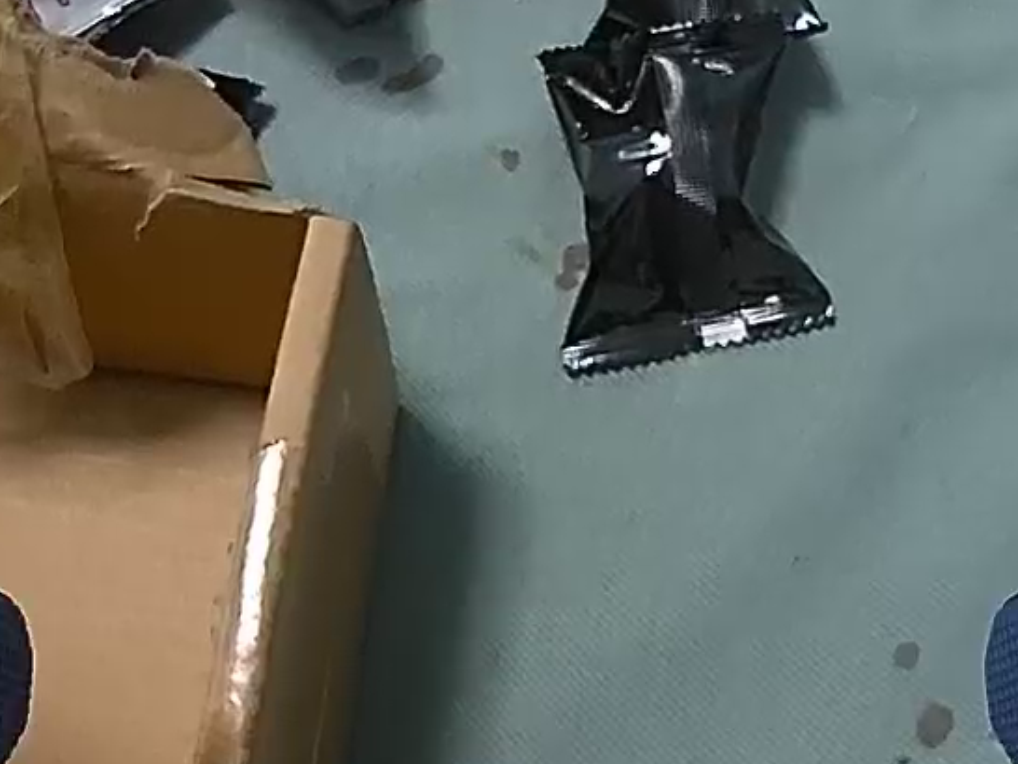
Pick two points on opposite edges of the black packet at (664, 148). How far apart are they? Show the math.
Real size ≈ 6.6 cm
Edge pixels: (646, 39), (700, 351)
Size in pixels = √((700 − 646)² + (351 − 39)²) = 317 px
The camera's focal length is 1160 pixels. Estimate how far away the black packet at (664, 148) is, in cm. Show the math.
Depth = focal length × real size ÷ size in pixels = 1160 × 6.6 ÷ 317 = 24.2 cm
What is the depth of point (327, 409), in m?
0.171
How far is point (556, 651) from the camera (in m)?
0.198
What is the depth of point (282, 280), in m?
0.194
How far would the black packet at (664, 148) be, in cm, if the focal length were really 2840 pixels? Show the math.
Depth = focal length × real size ÷ size in pixels = 2840 × 6.6 ÷ 317 = 59.1 cm
